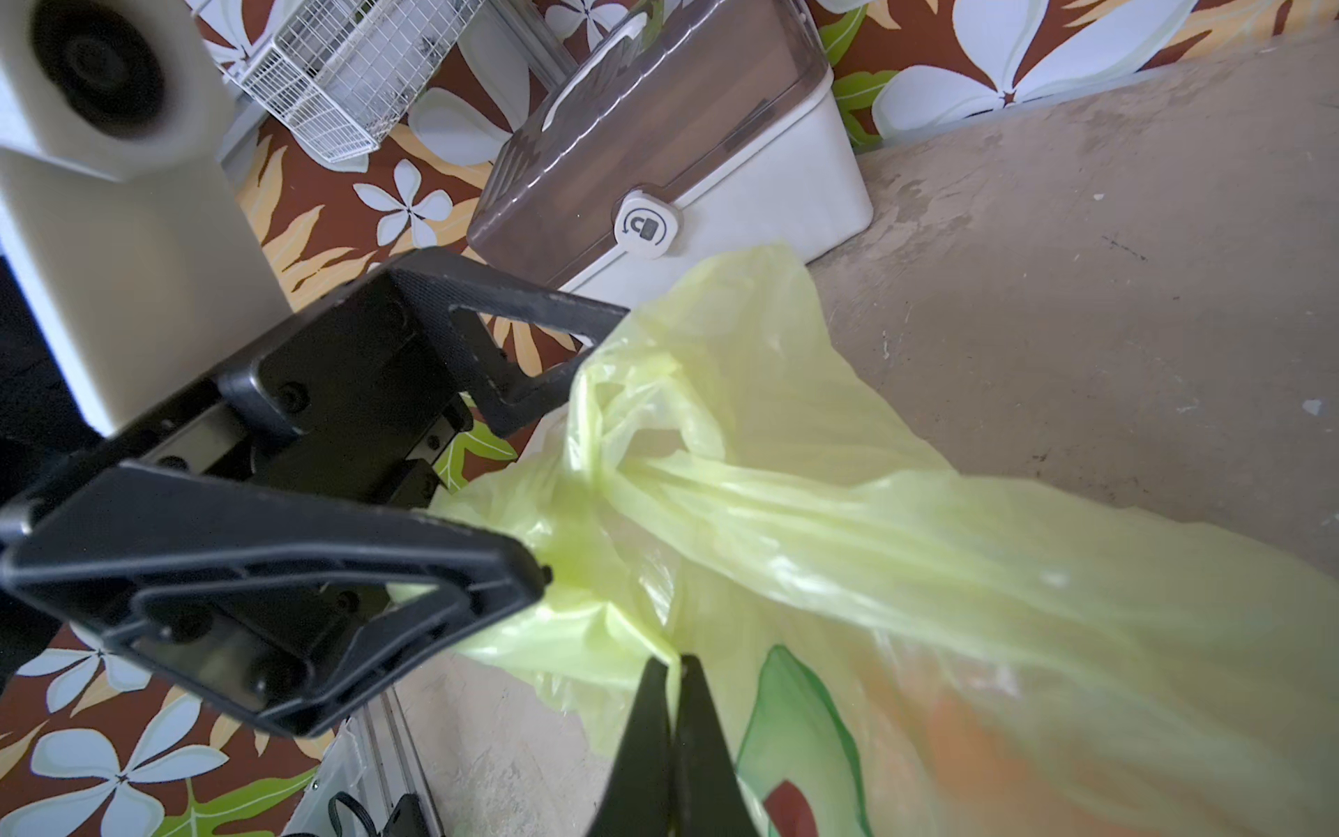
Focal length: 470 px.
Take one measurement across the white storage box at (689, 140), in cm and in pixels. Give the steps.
True size ≈ 30.8 cm
Edges: (483, 195), (835, 103)
Size in the image = √((835 − 483)² + (195 − 103)²) = 364 px
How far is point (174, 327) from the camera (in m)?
0.11
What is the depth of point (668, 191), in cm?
37.8
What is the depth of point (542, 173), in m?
0.38
